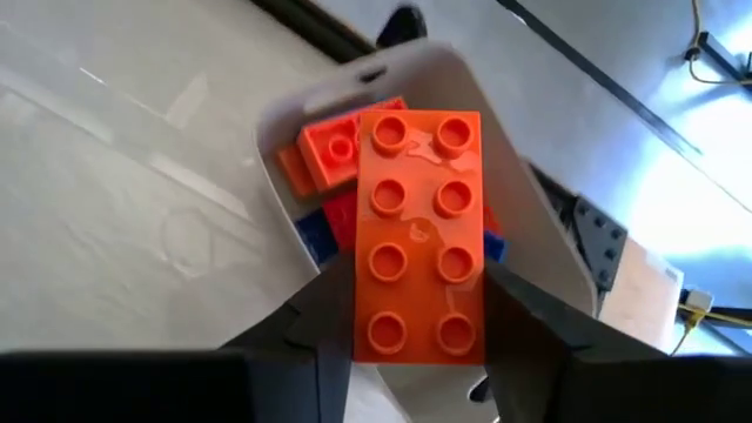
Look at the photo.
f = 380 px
<question>What depth does the camera see the blue block at (311, 227) at?
A) 21.1 centimetres
B) 34.6 centimetres</question>
<answer>A)</answer>
<question>Please work out how wide the orange block at (418, 242) is.
A) 3.2 centimetres
B) 5.1 centimetres
C) 2.0 centimetres
D) 1.3 centimetres</question>
<answer>A)</answer>
<question>From the image, estimate how long the orange block at (418, 242) really is.
A) 4.5 centimetres
B) 6.5 centimetres</question>
<answer>B)</answer>
<question>please estimate depth for the orange block at (418, 242)
A) 21.0 centimetres
B) 9.8 centimetres
C) 95.9 centimetres
D) 44.8 centimetres</question>
<answer>B)</answer>
